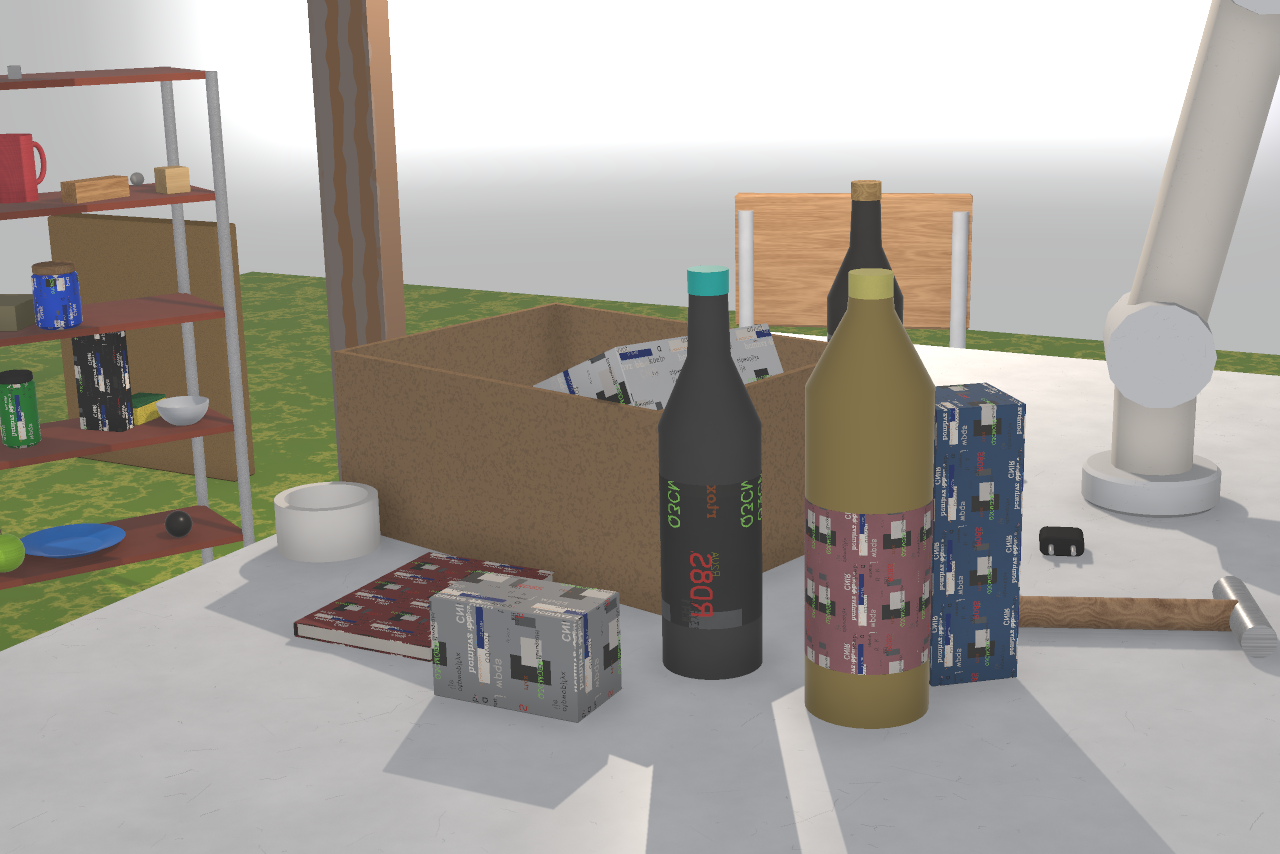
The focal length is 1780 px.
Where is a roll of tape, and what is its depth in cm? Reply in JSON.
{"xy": [327, 526], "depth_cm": 159.2}
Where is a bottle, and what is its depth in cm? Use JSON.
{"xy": [710, 500], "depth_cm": 128.3}
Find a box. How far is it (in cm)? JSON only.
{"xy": [526, 645], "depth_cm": 125.2}
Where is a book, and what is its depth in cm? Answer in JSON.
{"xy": [398, 606], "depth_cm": 144.8}
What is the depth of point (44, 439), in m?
3.229
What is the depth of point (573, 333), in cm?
186.3
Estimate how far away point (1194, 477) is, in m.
1.676
